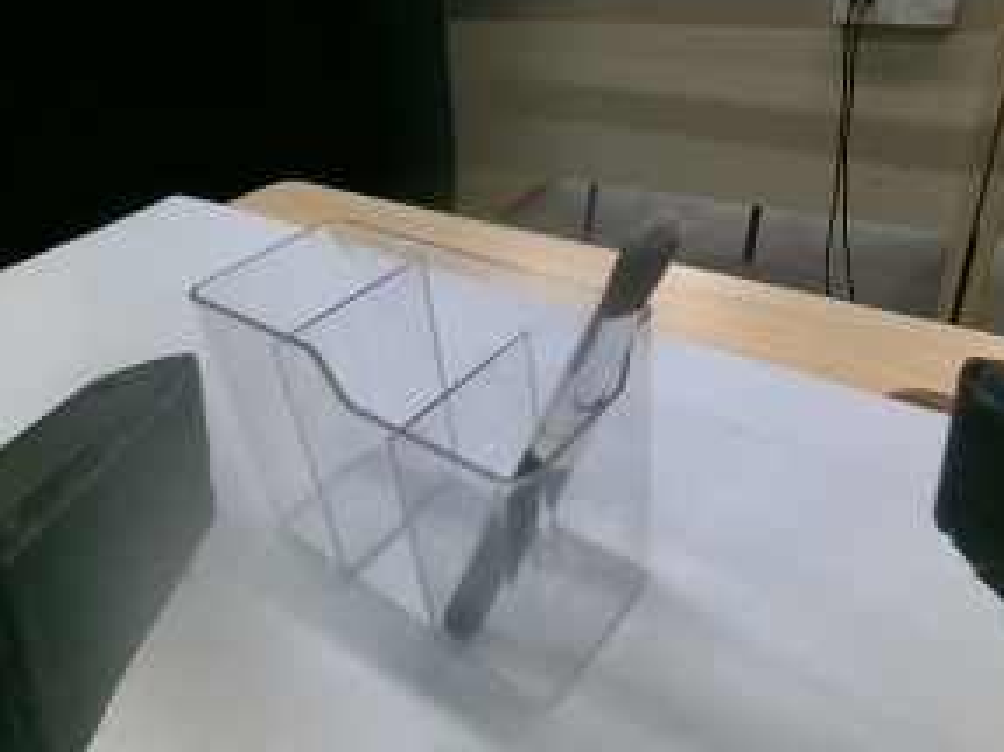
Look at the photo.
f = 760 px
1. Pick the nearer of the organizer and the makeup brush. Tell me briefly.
I'd say the makeup brush.
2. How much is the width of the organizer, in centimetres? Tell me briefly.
Around 15.4 cm, I'd say.
